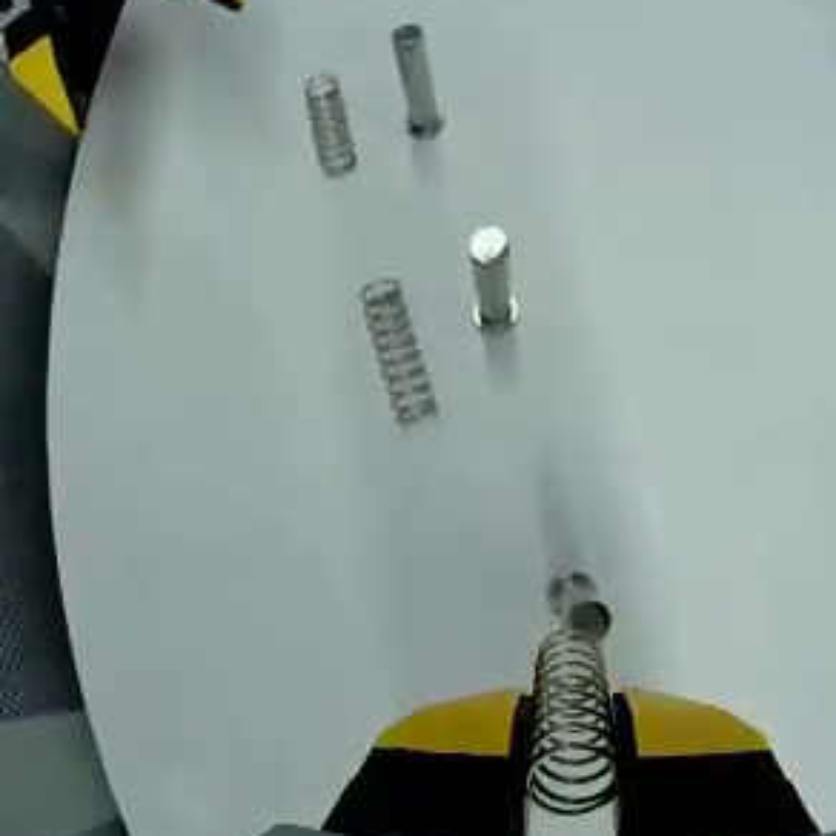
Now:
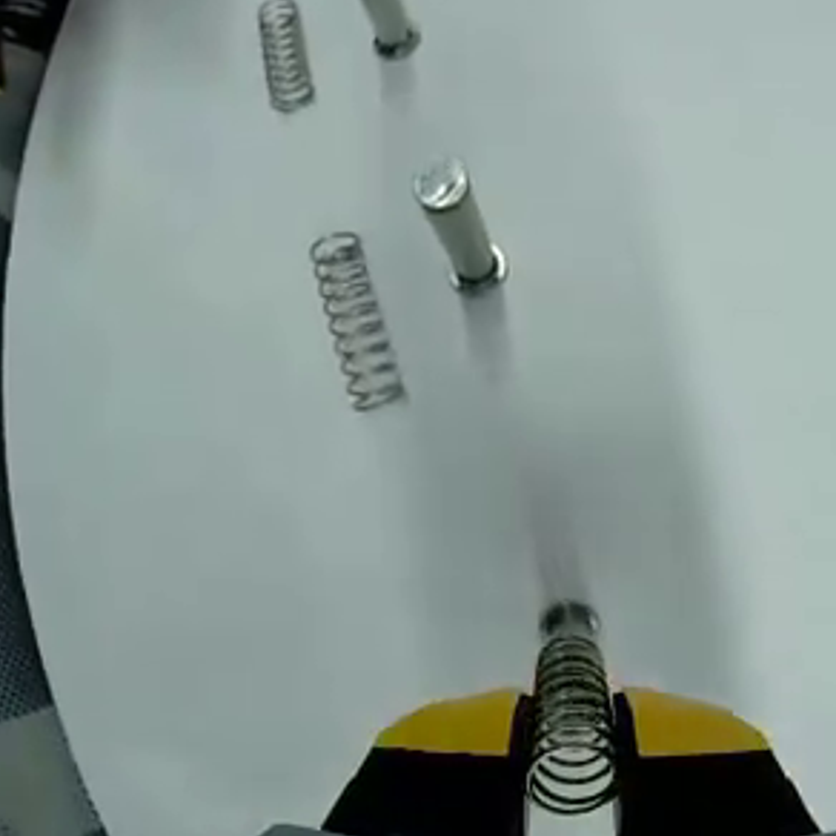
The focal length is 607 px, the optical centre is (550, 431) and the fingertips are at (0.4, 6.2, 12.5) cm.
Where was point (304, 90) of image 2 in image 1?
[347, 158]
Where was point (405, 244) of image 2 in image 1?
[437, 291]
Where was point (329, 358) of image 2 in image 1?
[374, 381]
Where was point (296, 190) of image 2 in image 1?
[338, 245]
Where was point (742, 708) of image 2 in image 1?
[735, 709]
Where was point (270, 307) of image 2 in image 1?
[310, 344]
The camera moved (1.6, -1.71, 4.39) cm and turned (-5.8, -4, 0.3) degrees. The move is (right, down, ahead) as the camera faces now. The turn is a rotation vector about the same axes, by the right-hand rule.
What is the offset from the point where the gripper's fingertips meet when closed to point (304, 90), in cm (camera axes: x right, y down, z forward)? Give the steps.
Same point in image 1: (347, 158)
Lens distortion: too large to triangulate
Estimated depth: about 17.8 cm
Right of the camera: about -8.7 cm
Down from the camera: about -12.1 cm
Offset = (right, down, depth) - fingertips = (-8.7, -12.1, 17.8) - (0.4, 6.2, 12.5) = (-9.1, -18.3, 5.3) cm
Is that point where the fingertips would close? no
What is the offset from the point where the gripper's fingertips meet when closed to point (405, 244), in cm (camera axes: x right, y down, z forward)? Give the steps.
Same point in image 1: (437, 291)
Lens distortion: small
Without the rotation = (437, 291) rotated by (5.8, 4, -0.3) degrees = (477, 227)
Shift in x = 477 - 405 = 72 px
Pixels from centre = 477 - 550 = -73 px
Depth = (focal length * move right - pixels from centre * move ahead) / shift = (607 * 1.6 - (-73) * 4.39) / 72 = (971.2 - (-320.47)) / 72 = 1291.67 / 72 = 17.9 cm
Right of the camera: about -4.5 cm
Down from the camera: about -5.8 cm
Offset = (right, down, depth) - fingertips = (-4.5, -5.8, 17.9) - (0.4, 6.2, 12.5) = (-4.9, -12.0, 5.4) cm
Is that point where the fingertips would close? no
